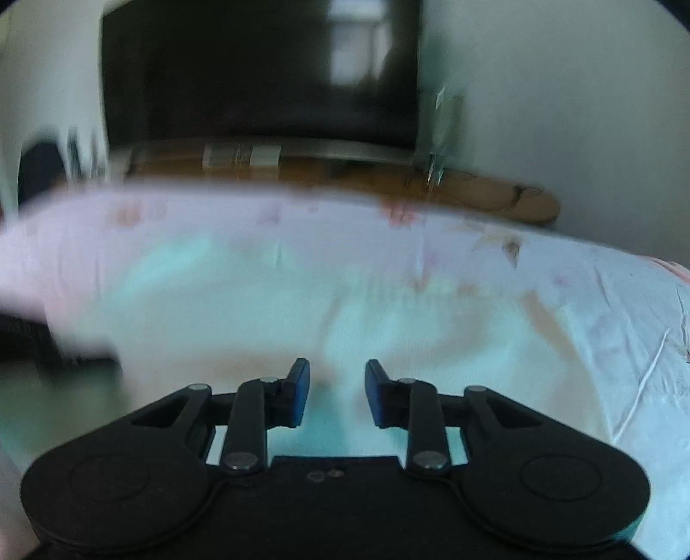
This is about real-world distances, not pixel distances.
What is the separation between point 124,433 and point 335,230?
338 millimetres

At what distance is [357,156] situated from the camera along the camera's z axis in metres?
0.848

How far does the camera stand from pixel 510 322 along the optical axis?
23.7 cm

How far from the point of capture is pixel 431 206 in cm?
69.4

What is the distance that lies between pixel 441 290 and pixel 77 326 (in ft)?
1.086

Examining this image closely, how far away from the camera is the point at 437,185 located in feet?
2.705

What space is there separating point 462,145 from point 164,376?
109.8cm

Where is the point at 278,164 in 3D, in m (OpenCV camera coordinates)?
(-0.186, -0.396, 0.925)

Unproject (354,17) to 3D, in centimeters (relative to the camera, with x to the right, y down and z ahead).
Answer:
(4.1, -71.8, 60.4)

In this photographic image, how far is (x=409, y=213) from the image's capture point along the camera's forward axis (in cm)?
42.5

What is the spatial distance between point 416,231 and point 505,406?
326 mm

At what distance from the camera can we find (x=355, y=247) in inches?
13.45

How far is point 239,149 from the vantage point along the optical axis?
905 mm

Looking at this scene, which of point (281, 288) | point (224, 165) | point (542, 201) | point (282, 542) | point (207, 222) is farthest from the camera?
point (224, 165)

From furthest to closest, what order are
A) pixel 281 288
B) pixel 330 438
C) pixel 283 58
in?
pixel 283 58 → pixel 281 288 → pixel 330 438

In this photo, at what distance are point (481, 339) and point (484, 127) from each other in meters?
0.984

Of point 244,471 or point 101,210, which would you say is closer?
point 244,471

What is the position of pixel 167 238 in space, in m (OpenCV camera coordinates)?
(-0.211, -0.067, 0.351)

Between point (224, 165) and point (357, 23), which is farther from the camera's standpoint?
point (224, 165)

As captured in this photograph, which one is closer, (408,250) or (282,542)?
(282,542)

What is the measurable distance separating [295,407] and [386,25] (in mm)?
890

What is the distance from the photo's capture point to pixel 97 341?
0.198 metres

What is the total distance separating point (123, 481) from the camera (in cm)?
4.2
